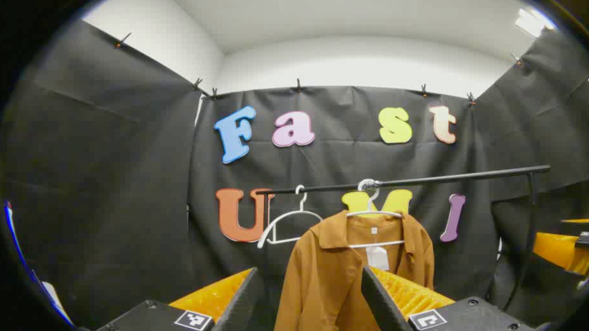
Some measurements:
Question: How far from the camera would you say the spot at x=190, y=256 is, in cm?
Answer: 83.2 cm.

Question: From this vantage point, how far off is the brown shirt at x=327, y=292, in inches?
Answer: 15.9 in.

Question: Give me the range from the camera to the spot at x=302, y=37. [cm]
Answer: 182.0 cm.

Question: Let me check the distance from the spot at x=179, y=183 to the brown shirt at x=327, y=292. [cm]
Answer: 86.0 cm.

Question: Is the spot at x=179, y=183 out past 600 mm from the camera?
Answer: Yes.

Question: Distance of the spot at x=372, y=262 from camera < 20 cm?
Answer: No.

